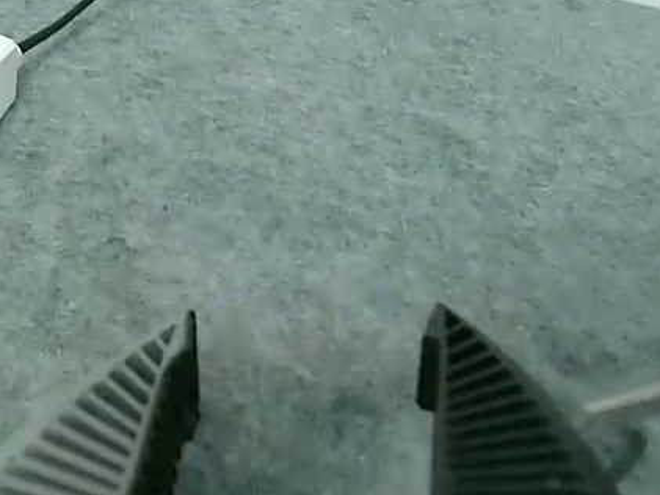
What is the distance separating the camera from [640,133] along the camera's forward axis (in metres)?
0.302

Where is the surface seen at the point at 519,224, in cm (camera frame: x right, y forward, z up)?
(6.3, 24.6, 0.8)

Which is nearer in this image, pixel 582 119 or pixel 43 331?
pixel 43 331

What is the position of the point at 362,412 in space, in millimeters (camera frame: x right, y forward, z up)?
(8, 194, -44)

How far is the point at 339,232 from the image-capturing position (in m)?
0.213

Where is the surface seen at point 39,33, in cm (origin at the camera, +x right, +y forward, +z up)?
(-9.4, 22.0, 6.9)

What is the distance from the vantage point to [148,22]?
0.829 feet

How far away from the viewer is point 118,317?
0.602ft

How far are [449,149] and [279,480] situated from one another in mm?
129

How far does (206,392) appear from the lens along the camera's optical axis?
0.580 feet

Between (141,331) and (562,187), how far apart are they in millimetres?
161

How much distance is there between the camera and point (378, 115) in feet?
0.811

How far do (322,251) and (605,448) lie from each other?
4.07 inches

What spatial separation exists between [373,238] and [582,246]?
0.082 metres

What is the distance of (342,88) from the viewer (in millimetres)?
251

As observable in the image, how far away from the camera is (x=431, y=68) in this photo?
0.274 meters

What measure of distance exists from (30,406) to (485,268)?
5.53 inches

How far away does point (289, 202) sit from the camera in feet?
0.694

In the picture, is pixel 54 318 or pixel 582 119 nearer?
pixel 54 318

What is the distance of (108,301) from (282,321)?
1.85 inches
